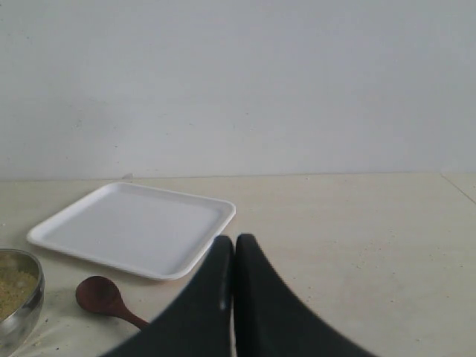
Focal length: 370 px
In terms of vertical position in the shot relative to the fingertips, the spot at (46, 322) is further down.
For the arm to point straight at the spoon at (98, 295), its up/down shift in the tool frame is 20.6 centimetres down.
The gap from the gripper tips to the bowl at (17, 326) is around 30.5 centimetres.
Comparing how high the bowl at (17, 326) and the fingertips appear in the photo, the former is lower.
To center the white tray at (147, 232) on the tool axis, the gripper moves 12.4 centimetres left and 20.9 centimetres down.
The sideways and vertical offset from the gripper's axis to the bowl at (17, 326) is 19.2 centimetres left and 17.8 centimetres down.
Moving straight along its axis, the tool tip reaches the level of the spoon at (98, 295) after 23.0 centimetres.
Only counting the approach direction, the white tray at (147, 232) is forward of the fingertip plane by 36.5 centimetres.
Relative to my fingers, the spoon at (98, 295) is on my left.
